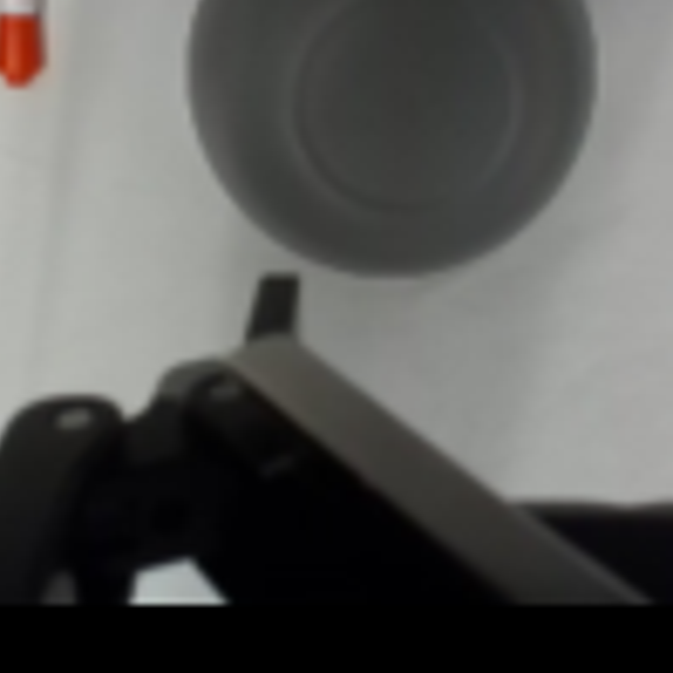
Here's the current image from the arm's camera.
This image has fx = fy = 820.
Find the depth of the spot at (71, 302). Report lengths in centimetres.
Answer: The camera is 38.2 cm from the spot at (71, 302).
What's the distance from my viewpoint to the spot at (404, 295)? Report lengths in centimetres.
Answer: Looks like 38.8 cm.
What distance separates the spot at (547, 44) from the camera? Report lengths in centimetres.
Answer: Approximately 29.1 cm.
